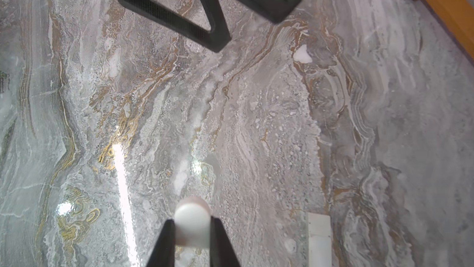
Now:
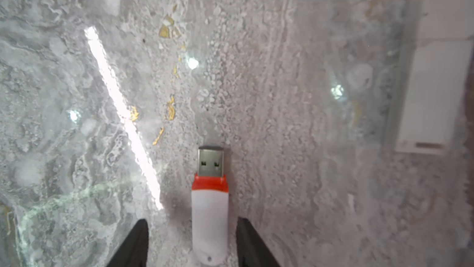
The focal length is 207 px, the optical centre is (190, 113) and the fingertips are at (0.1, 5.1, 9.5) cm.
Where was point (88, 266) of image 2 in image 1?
out of view
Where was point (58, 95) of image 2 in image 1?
[140, 230]
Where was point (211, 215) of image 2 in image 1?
out of view
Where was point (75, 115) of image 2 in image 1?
[146, 243]
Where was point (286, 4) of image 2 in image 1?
[255, 205]
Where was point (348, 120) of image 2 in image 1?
out of view
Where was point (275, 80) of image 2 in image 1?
[251, 240]
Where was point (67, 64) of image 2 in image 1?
[149, 214]
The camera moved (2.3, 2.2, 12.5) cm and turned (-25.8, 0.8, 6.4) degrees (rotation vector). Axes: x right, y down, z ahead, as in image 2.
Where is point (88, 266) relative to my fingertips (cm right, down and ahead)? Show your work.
Same point in image 1: out of view, so can't triangulate
Estimated depth ~ 12.3 cm
Right of the camera ~ -6.1 cm
Down from the camera ~ 8.5 cm
From the fingertips = (right, down, depth) - fingertips = (-6.1, 8.5, 12.3) - (0.1, 5.1, 9.5) = (-6.2, 3.4, 2.8) cm
If I closed now, would that point be between the fingertips? no
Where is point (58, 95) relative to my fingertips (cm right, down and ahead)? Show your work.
Same point in image 1: (140, 230)
Lens distortion: small
Corrected for the turn = (140, 230) rotated by (25.8, -0.8, -6.4) degrees = (151, 131)
Shift in x = 151 - 58 = 93 px
Pixels from centre = 151 - 190 = -39 px
Depth = (focal length * move right - pixels from centre * move ahead) / shift = (207 * 2.3 - (-39) * 12.5) / 93 = (476.1 - (-487.5)) / 93 = 963.6 / 93 = 10.4 cm
Right of the camera = (x - centre x) * depth / focal length = (58 - 190) * 10.4 / 207 = -6.6 cm
Down from the camera = (y - centre y) * depth / focal length = (95 - 113) * 10.4 / 207 = -0.9 cm
From the fingertips = (right, down, depth) - fingertips = (-6.6, -0.9, 10.4) - (0.1, 5.1, 9.5) = (-6.7, -6.0, 0.9) cm
If I closed now, would that point be between the fingertips? no
